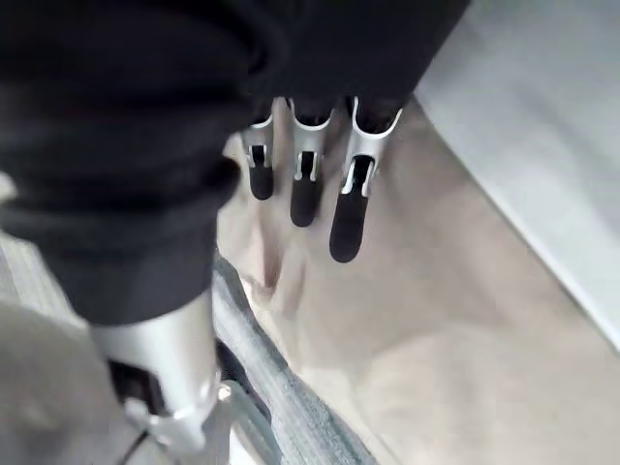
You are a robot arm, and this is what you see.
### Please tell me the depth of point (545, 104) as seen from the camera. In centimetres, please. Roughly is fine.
That's 9 centimetres.

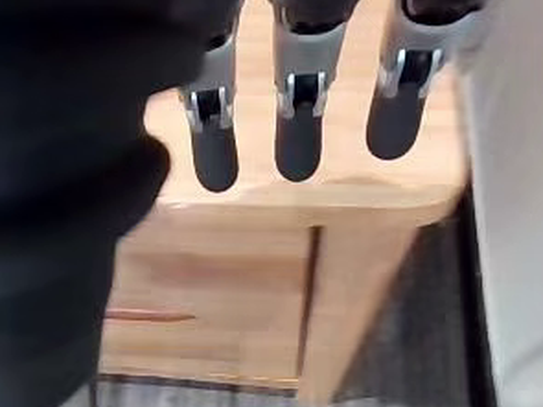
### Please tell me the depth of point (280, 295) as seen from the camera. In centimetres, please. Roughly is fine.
That's 35 centimetres.

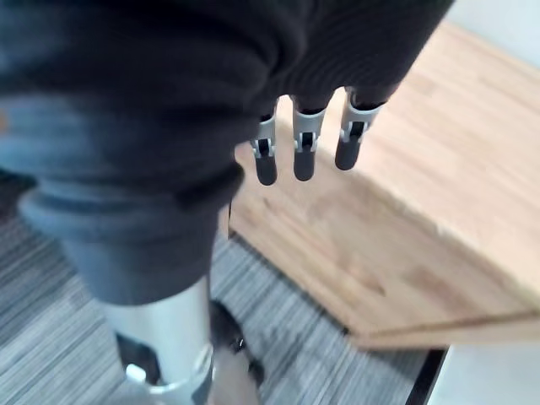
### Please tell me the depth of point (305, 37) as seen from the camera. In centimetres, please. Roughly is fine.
That's 6 centimetres.

